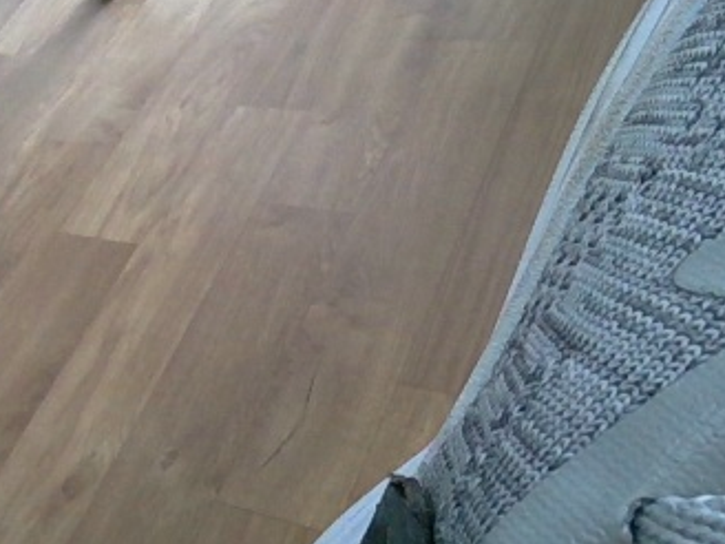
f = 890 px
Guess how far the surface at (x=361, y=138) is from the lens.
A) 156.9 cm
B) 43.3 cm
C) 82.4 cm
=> C
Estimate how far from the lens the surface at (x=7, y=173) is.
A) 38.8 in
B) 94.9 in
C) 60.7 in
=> A
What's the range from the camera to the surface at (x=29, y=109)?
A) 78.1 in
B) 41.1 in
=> B
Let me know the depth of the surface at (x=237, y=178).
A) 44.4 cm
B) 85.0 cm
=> B
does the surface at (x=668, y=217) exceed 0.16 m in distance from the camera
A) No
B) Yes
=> A
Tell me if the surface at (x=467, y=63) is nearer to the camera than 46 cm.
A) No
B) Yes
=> A
